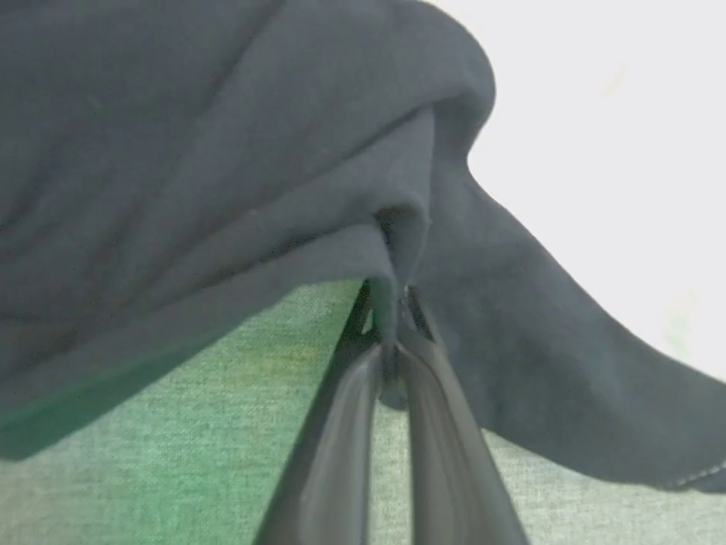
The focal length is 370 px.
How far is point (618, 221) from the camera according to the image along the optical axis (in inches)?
6.22

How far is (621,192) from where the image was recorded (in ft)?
0.521

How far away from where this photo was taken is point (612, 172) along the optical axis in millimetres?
159

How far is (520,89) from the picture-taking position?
0.504ft

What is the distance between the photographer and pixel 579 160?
0.158 metres
